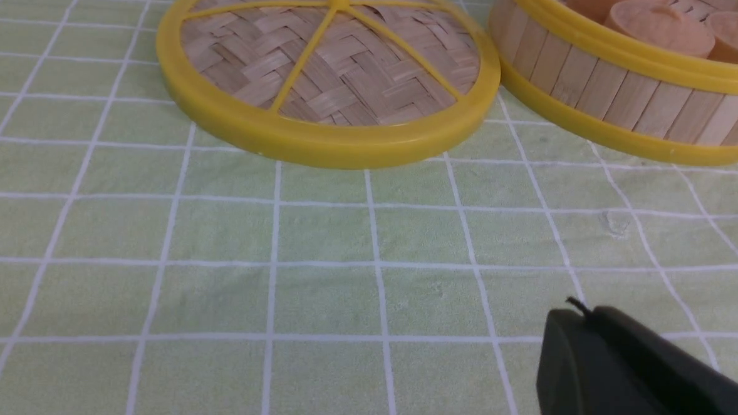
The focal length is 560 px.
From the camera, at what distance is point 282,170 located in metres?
0.305

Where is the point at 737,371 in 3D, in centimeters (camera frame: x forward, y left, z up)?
(25.4, -16.4, -7.3)

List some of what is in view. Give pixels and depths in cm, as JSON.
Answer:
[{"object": "lid", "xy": [327, 69], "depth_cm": 33.2}, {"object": "basket", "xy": [623, 94], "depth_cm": 34.0}]

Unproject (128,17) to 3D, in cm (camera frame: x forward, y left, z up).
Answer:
(39.2, 16.6, 13.2)

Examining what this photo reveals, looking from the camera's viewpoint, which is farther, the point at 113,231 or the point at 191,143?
the point at 191,143

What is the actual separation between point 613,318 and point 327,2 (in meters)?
0.303

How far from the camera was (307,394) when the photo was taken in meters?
0.218

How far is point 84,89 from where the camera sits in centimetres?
33.0

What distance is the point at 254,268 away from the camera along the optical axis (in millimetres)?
256

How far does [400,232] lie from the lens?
284 millimetres

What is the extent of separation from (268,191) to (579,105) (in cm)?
20.3

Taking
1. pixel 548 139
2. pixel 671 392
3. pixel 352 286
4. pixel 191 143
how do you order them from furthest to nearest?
1. pixel 548 139
2. pixel 191 143
3. pixel 352 286
4. pixel 671 392

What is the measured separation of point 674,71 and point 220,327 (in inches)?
10.97

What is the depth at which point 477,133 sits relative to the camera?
0.353 meters

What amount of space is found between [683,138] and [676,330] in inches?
5.38

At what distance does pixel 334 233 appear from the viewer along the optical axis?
10.95 inches

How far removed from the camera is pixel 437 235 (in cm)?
28.7

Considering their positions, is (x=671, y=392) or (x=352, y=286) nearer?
(x=671, y=392)
